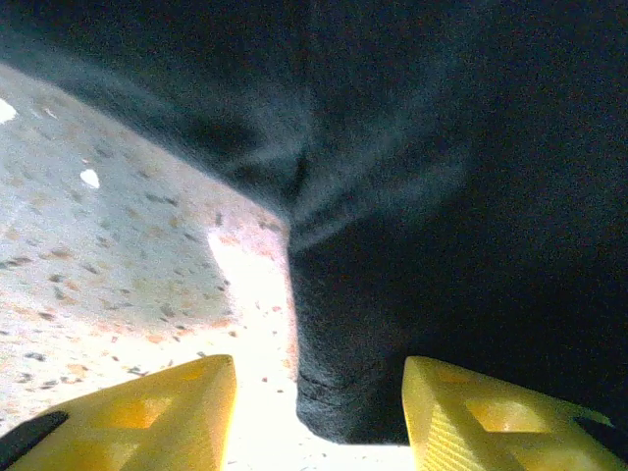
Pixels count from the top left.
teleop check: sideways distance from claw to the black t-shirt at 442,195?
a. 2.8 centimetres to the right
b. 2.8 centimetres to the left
a
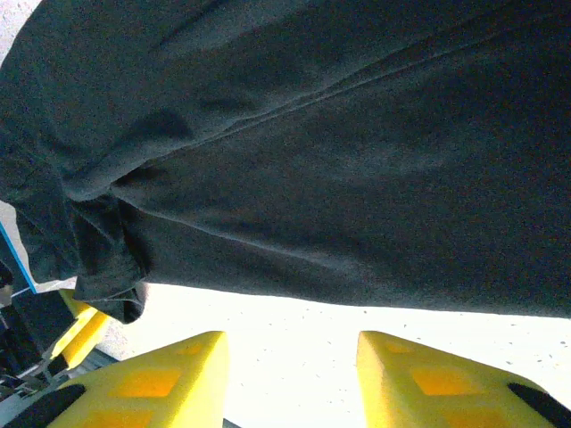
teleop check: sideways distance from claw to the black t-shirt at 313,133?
1.1 centimetres to the right
